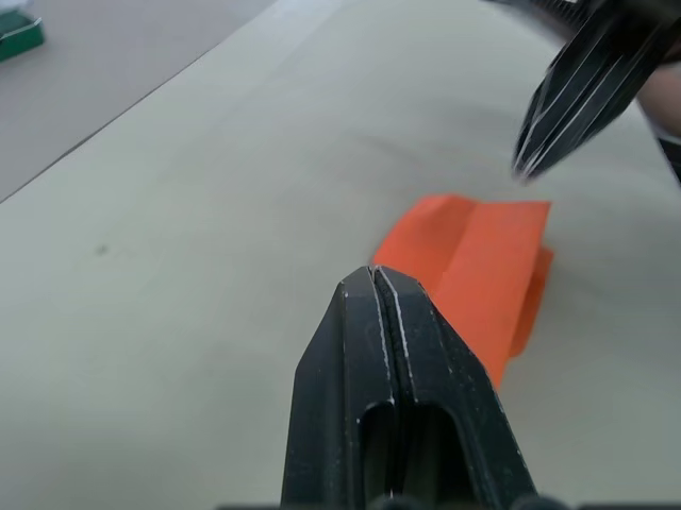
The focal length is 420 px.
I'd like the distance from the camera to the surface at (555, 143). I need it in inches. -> 5.7in
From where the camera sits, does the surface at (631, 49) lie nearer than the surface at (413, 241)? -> Yes
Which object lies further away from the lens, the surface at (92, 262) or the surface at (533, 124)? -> The surface at (92, 262)
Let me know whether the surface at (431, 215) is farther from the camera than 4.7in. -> Yes
